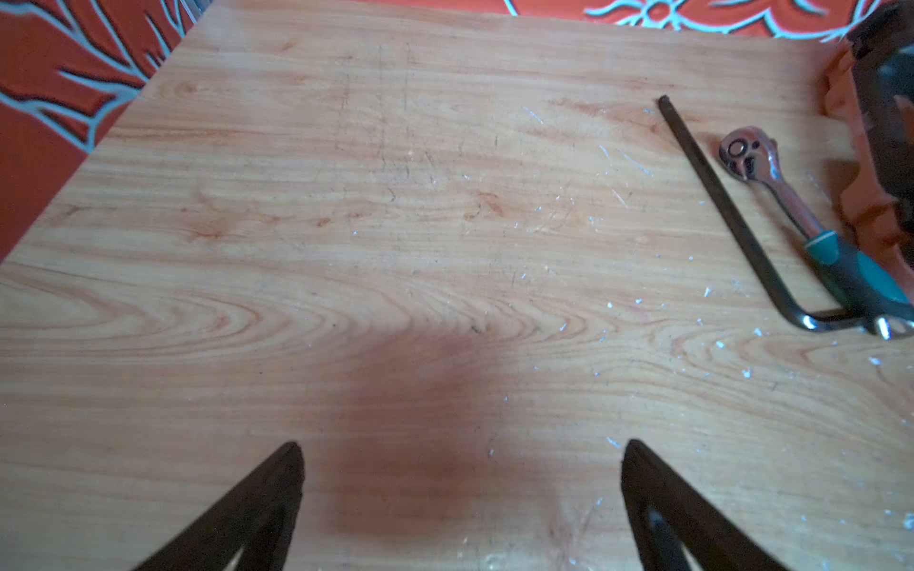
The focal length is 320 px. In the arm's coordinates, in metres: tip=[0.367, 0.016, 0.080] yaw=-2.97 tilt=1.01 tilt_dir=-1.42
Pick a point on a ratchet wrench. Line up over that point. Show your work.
Ratchet wrench: at (792, 207)
Where the gripper would land: (457, 465)
Error right in the picture ≈ 0.221 m
Error up in the picture ≈ 0.139 m
Picture right, in the arm's axes = (cos(yaw), sin(yaw)) = (cos(-2.97), sin(-2.97)) = (-0.985, -0.171)
Picture up, in the arm's axes = (-sin(yaw), cos(yaw)) = (0.171, -0.985)
Move = error right × picture right + error up × picture up = 0.221 × (-0.985, -0.171) + 0.139 × (0.171, -0.985) = (-0.194, -0.175) m
New position = tip + move = (0.367, 0.016) + (-0.194, -0.175) = (0.173, -0.159) m
Length of the move = √((-0.194)² + (-0.175)²) = 0.261 m
Lined up to begin with (within 0.02 m)? 0.261 ≥ 0.02, so no
